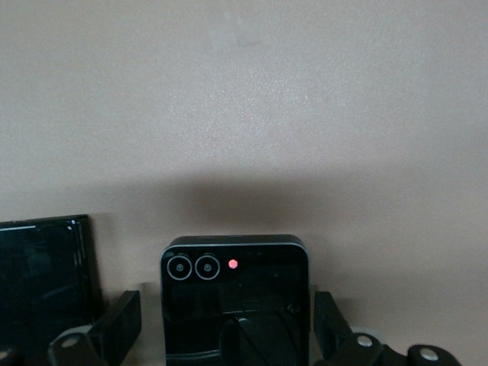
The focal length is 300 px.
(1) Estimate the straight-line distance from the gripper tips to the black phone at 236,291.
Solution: 31 mm
